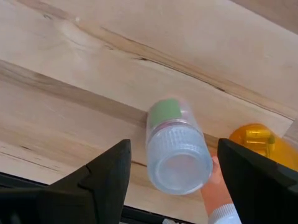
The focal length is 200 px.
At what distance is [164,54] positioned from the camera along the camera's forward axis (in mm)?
135

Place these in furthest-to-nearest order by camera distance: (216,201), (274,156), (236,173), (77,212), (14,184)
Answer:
(14,184), (274,156), (216,201), (236,173), (77,212)

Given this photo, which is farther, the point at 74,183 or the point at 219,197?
the point at 219,197

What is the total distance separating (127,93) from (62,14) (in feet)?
0.209

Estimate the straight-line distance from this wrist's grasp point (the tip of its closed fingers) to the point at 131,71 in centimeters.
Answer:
6.3

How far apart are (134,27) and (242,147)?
9.5 centimetres

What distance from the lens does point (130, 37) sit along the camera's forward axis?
0.131 metres

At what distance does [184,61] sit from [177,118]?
42 millimetres

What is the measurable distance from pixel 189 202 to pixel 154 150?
0.110 metres

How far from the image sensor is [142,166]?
0.562ft

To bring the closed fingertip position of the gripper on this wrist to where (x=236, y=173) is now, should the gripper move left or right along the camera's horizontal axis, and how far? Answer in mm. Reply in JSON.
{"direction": "right", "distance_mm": 21}

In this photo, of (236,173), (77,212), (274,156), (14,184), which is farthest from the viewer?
(14,184)

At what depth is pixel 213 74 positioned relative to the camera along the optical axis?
5.49 inches

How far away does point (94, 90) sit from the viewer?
0.146 meters

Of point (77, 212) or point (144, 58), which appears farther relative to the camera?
point (144, 58)

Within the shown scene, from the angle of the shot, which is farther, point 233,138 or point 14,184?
point 14,184

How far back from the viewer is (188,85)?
0.469ft

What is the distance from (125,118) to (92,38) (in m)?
0.060

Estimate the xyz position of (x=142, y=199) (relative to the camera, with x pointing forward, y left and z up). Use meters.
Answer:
(0.186, 0.006, -0.081)

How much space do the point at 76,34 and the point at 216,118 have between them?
4.50 inches

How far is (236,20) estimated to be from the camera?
0.411 feet

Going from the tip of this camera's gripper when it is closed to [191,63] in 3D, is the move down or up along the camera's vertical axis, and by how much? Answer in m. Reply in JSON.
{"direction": "up", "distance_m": 0.052}

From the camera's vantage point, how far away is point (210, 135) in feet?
0.520

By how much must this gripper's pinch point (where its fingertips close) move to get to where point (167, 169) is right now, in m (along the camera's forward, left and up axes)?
(-0.007, 0.006, -0.010)

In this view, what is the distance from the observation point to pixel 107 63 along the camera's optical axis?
0.138 meters

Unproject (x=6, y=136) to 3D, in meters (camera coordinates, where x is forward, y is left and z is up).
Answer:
(0.161, 0.111, -0.019)

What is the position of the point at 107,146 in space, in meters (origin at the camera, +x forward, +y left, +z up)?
(0.164, 0.033, -0.028)
